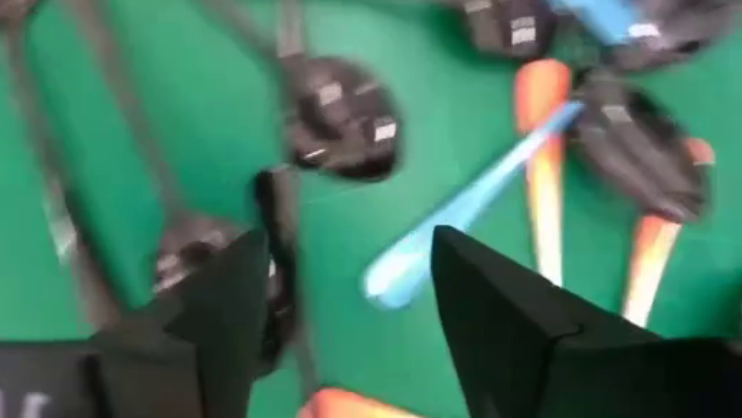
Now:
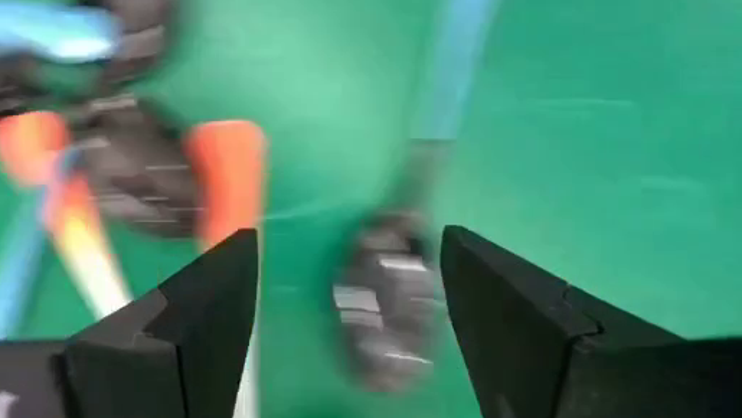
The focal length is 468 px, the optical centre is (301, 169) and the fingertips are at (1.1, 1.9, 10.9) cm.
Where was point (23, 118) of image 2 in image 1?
[547, 64]
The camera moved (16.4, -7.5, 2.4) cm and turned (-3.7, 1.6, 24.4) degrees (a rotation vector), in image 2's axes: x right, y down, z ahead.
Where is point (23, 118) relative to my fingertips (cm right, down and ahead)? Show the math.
Match in image 1: (547, 64)
Lens distortion: small
Corrected for the turn = (547, 64) rotated by (3.7, -1.6, -24.4) degrees = (464, -57)
Shift in x = 464 - 23 = 441 px
Pixels from centre = 464 - 301 = 163 px
Depth = (focal length × move right - pixels from centre × move ahead) / shift = (468 × 16.4 - 163 × 2.4) / 441 = (7675.2 - 391.2) / 441 = 7284 / 441 = 16.5 cm
Right of the camera = (x - centre x) × depth / focal length = (23 - 301) × 16.5 / 468 = -9.8 cm
Down from the camera = (y - centre y) × depth / focal length = (118 - 169) × 16.5 / 468 = -1.8 cm
Offset = (right, down, depth) - fingertips = (-9.8, -1.8, 16.5) - (1.1, 1.9, 10.9) = (-10.9, -3.7, 5.6) cm
Would the fingertips close on that exact spot? no
